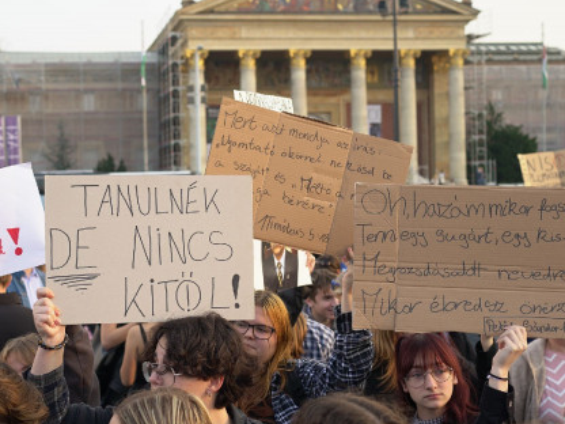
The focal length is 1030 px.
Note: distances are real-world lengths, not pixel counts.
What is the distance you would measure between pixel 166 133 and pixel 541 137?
22426 millimetres

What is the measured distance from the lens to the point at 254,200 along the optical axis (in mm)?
5101

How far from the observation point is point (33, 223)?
181 inches

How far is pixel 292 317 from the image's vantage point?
5.63m

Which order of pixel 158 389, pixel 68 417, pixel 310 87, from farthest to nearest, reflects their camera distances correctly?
1. pixel 310 87
2. pixel 68 417
3. pixel 158 389

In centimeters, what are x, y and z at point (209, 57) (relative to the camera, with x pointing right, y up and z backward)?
(-383, 812, -5419)

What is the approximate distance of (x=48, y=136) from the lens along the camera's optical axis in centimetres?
5596

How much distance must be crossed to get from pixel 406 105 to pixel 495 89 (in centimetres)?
1147

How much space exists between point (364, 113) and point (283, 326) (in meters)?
49.4

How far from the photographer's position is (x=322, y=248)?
499cm

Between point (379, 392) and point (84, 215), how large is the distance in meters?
1.43

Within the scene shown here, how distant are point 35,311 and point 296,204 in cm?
197

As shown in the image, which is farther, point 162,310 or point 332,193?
point 332,193

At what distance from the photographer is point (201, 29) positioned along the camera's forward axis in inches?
2060

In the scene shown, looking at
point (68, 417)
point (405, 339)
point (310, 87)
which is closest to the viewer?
point (68, 417)

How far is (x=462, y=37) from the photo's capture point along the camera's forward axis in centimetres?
5558

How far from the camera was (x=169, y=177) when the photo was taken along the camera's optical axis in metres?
3.91

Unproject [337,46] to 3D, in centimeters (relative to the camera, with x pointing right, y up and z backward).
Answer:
(286, 863, -5431)

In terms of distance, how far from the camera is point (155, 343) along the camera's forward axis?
3599 millimetres

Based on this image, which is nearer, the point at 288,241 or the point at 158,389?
the point at 158,389

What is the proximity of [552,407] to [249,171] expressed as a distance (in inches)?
70.8

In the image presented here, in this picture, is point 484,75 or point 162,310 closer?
point 162,310

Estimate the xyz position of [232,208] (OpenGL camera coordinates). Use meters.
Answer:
(-0.19, 0.01, -3.95)
